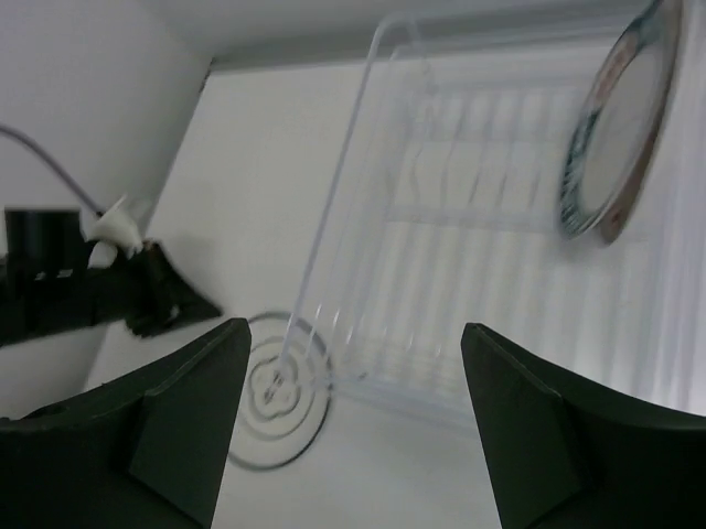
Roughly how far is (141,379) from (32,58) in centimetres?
78.5

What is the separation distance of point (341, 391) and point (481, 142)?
32.8 cm

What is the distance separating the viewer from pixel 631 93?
1.058ft

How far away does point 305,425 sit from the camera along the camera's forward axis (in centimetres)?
49.1

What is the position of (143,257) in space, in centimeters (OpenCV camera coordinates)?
(-23.5, -1.4, 46.7)

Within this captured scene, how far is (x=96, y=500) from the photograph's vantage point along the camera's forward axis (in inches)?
2.53

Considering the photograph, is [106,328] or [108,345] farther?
[106,328]

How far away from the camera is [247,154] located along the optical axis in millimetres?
670

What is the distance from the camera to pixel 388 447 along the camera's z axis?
1.456ft

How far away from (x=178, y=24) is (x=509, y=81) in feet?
1.974

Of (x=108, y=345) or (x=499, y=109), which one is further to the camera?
(x=108, y=345)

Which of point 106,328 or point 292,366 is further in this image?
point 106,328

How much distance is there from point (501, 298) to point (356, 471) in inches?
9.20

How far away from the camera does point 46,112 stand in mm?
668

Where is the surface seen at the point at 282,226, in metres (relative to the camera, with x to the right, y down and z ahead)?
(-0.107, -0.059, 0.593)

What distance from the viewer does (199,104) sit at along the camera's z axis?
0.775m

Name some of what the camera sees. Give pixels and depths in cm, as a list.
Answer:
- dark-rimmed plate (618, 121): 34.6 cm

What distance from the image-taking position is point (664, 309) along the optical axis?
0.377m
